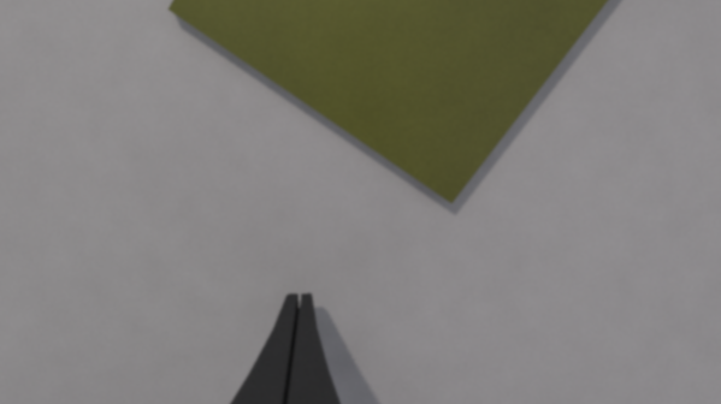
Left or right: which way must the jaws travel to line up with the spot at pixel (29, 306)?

Left, judging by the image.

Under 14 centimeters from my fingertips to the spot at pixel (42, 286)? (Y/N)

Y.

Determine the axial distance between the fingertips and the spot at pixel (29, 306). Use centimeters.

Approximately 0.5 centimeters.

